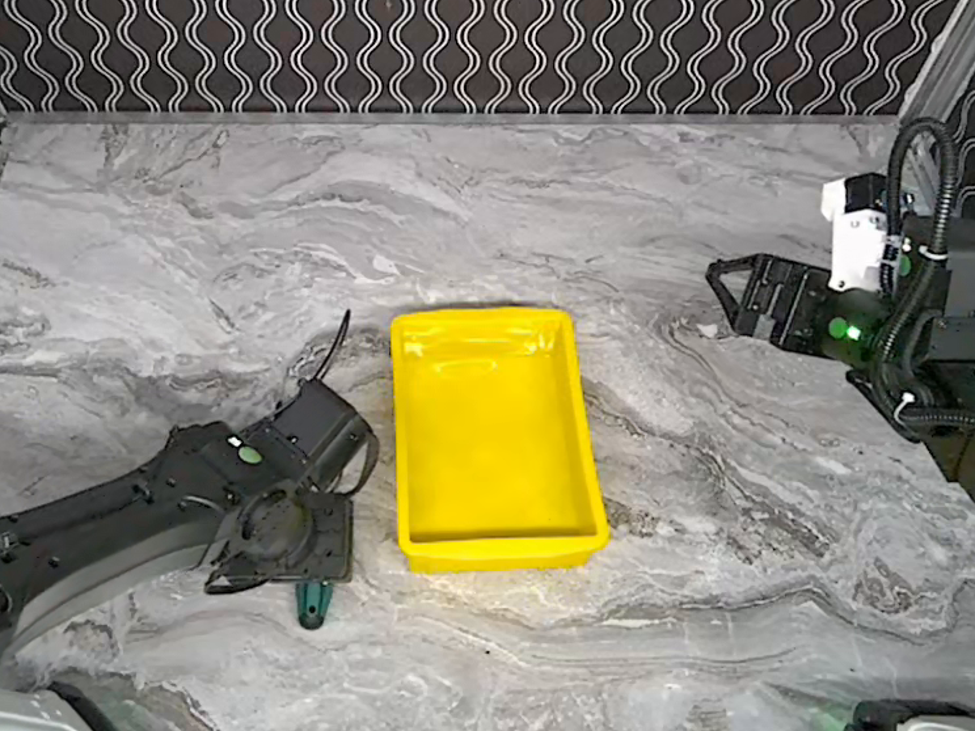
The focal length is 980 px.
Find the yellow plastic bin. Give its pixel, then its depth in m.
(494, 446), 0.935 m
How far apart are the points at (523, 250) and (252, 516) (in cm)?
55.7
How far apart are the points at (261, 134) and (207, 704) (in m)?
0.655
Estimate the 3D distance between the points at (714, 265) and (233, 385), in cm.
48.7
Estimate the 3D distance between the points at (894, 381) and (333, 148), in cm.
72.5
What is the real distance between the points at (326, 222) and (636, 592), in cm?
51.6
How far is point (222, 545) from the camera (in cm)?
60.5
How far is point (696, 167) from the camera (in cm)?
118.5
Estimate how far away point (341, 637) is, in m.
0.846
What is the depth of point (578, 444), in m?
0.884
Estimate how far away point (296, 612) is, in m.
0.844
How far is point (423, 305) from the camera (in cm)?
106.0
